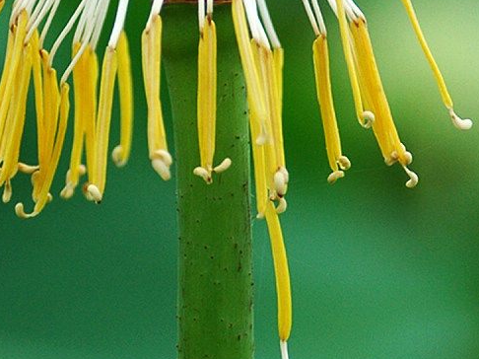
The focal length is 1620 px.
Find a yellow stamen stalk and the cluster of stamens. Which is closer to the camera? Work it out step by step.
Yellow stamen stalk: at (207, 97), depth ≈ 17.2 cm
Cluster of stamens: at (96, 85), depth ≈ 19.4 cm
Comparison: 17.2 < 19.4
Closer: yellow stamen stalk
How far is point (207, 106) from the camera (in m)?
0.17
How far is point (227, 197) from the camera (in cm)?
17.6
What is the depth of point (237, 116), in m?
0.18
